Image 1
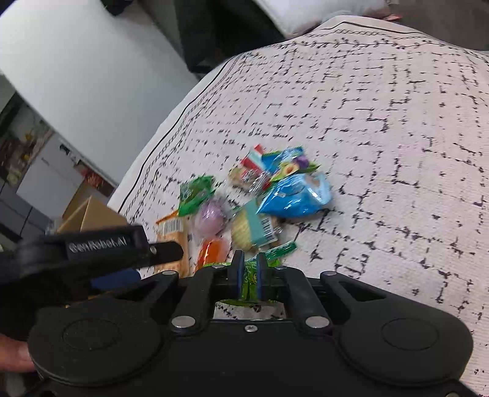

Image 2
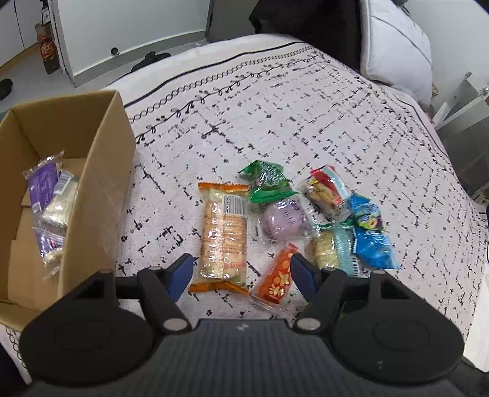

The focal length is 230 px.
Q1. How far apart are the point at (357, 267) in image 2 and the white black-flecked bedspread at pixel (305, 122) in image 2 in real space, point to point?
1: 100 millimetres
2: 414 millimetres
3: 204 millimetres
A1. 3

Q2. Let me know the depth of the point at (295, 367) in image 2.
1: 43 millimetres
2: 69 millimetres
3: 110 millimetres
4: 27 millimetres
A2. 1

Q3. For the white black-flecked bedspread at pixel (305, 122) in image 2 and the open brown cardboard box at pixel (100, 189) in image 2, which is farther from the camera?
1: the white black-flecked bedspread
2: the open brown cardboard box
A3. 1

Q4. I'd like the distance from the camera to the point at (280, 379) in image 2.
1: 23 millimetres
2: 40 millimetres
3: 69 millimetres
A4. 2

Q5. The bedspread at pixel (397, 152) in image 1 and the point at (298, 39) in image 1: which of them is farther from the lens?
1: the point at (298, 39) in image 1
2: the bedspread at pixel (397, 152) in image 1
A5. 1

